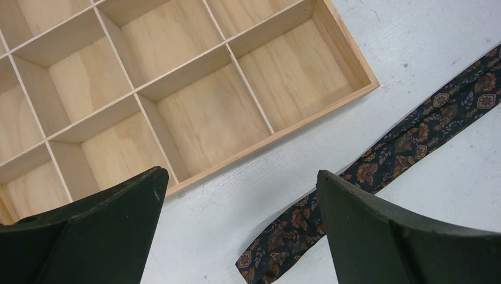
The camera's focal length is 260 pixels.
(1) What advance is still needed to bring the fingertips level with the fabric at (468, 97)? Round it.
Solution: The fabric at (468, 97): 14cm.
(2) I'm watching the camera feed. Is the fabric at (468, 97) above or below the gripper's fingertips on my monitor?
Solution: In the photo, the fabric at (468, 97) is above the gripper's fingertips.
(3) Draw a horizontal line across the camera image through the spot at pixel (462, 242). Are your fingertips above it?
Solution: Yes.
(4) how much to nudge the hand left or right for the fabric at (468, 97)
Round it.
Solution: 24cm right, approximately.
